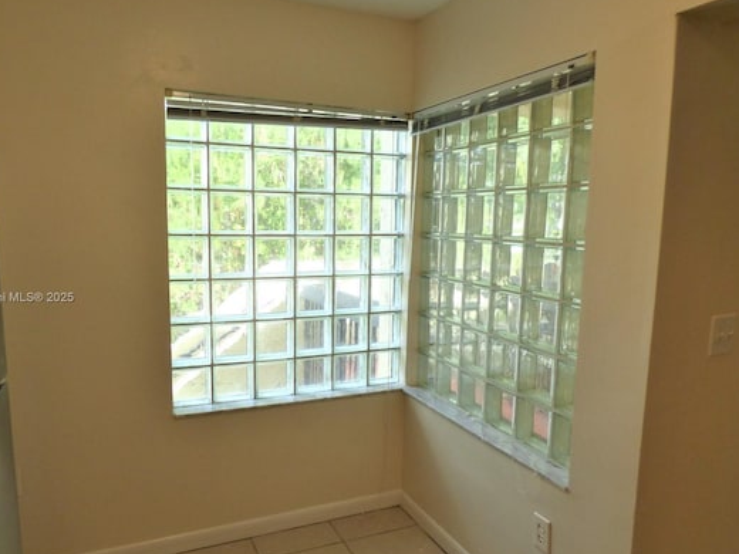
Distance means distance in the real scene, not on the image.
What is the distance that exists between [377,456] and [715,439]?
1.39 metres

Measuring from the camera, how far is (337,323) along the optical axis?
239 centimetres

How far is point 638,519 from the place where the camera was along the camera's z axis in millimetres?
1445

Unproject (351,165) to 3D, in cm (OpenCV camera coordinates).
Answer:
(-8, -48, 235)

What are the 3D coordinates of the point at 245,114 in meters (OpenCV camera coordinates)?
(-0.48, -0.63, 2.11)

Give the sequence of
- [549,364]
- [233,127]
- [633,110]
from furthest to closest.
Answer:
[233,127] → [549,364] → [633,110]

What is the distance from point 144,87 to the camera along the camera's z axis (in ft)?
6.32

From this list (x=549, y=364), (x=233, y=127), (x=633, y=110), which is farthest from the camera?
(x=233, y=127)

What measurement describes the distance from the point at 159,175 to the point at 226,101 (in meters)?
0.38

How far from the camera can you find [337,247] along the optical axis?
2.34 m

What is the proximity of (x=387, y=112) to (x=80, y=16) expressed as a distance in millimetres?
1171

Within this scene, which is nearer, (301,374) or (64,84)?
(64,84)

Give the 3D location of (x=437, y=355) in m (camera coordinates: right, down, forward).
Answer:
(0.29, 0.34, 2.34)

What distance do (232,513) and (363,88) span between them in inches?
72.9

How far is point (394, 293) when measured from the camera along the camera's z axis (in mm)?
2492

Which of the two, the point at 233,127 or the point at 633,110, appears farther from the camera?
the point at 233,127

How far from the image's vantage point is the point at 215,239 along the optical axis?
2.12m

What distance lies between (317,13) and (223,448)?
177cm

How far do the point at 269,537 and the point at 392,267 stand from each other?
1.29 m

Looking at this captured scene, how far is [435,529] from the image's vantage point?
227 cm

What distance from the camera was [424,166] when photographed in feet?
7.82

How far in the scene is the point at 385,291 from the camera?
2485 mm

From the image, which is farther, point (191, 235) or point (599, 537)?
point (191, 235)
